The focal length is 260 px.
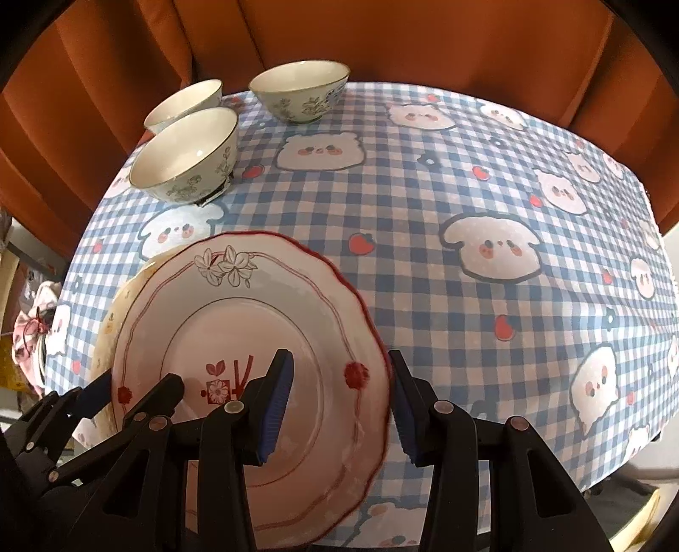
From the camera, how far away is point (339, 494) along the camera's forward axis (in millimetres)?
85

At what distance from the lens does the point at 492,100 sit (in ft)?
1.054

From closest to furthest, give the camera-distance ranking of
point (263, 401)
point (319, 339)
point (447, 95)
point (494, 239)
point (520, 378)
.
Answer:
1. point (263, 401)
2. point (319, 339)
3. point (520, 378)
4. point (494, 239)
5. point (447, 95)

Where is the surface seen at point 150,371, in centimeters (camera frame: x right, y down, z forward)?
(-12.2, 5.2, 13.2)

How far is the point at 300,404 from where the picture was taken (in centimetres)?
12.6

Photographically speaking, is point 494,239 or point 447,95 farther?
point 447,95

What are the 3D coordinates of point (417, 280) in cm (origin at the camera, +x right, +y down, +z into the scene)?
(6.5, -0.9, 20.6)

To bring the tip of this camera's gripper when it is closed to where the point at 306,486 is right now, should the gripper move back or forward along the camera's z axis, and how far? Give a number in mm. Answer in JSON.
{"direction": "back", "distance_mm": 36}

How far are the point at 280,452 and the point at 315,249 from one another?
0.158 metres

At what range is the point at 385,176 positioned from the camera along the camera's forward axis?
251mm

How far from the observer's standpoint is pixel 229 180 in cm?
26.0

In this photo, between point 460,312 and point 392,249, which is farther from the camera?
point 392,249

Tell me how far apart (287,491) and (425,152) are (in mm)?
336

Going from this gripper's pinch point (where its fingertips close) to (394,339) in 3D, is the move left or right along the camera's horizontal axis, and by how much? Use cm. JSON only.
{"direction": "right", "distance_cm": 4.1}

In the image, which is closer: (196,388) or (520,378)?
(196,388)

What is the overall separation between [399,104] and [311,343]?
37.5 centimetres

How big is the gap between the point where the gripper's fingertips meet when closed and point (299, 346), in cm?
2.3

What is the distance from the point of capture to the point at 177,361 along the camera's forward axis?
0.467 ft

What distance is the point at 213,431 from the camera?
6.3 centimetres

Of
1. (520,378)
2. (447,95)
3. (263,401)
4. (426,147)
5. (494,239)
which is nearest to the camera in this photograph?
(263,401)

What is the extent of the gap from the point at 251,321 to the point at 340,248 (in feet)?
0.348

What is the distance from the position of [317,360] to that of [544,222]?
29.3 cm

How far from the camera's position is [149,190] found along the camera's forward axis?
174 mm

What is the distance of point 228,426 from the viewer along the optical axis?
0.066 m

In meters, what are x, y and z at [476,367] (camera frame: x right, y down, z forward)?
(0.108, 0.059, 0.177)

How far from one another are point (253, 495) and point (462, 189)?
0.311 meters

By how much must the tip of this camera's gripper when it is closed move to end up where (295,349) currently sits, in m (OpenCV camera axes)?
(-0.024, -0.006, 0.006)
